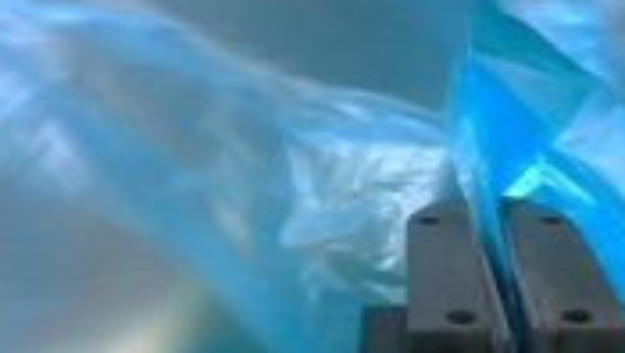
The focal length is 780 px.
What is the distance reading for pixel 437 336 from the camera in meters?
0.077

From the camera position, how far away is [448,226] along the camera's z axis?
10.5 centimetres

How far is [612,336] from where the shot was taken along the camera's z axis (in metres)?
0.074

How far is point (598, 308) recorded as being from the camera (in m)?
0.077
